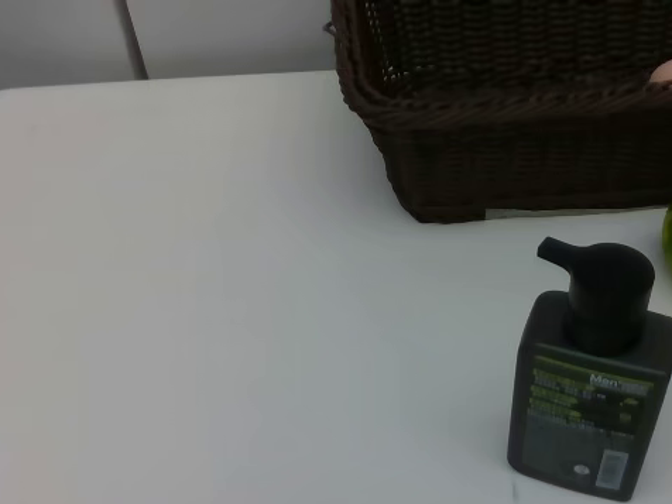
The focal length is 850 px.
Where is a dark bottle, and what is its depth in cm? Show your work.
Pixel: (597, 356)
Endpoints: (518, 352), (668, 382)
Apparent size = √((668 - 518)² + (382 - 352)²) = 153 px
True size ≈ 6.1 cm
Distance from the camera = focal length · true size / apparent size = 850 · 6.1 / 153 = 33.9 cm
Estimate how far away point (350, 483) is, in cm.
41.9
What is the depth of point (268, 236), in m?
0.53
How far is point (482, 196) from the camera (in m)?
0.52
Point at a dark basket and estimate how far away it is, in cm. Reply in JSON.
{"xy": [497, 105], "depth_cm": 45.7}
